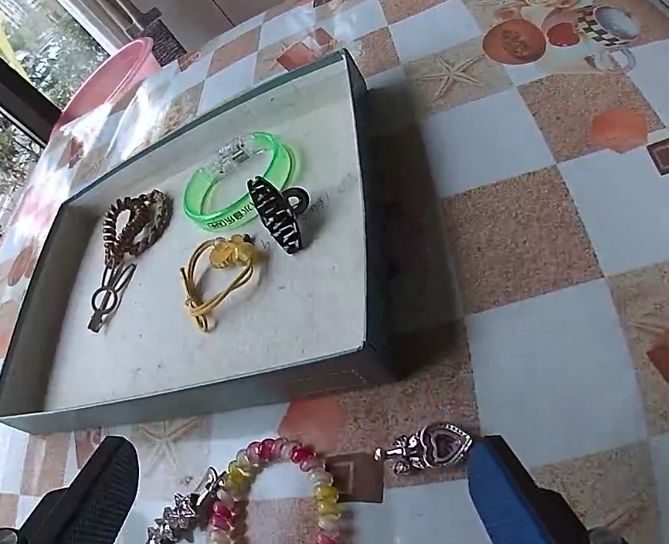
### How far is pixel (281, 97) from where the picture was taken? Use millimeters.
Somewhere near 309 mm.

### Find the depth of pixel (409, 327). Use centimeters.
20.0 cm, roughly.

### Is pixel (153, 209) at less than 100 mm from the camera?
No.

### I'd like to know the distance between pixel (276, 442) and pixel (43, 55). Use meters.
approx 1.563 m

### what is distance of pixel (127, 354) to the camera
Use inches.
Approximately 10.8 in.

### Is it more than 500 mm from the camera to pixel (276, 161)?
No.

